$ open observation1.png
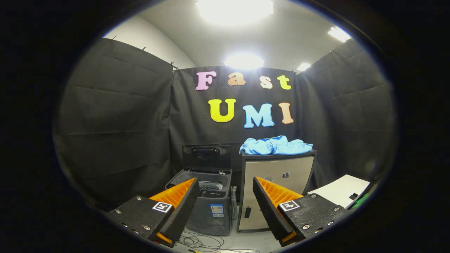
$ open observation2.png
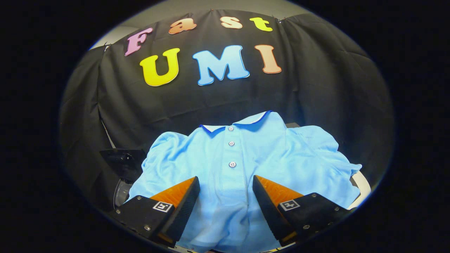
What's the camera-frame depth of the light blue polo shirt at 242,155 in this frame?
around 0.18 m
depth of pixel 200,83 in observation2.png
around 0.72 m
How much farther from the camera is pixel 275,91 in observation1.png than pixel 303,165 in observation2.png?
1.23 m
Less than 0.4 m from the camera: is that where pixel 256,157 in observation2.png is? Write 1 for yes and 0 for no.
1
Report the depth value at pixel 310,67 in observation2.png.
around 0.58 m
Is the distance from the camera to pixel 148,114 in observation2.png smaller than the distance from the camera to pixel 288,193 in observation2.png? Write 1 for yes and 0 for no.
0
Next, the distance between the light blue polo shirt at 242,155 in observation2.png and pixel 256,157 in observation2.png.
around 0.02 m
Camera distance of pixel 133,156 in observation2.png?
around 0.30 m
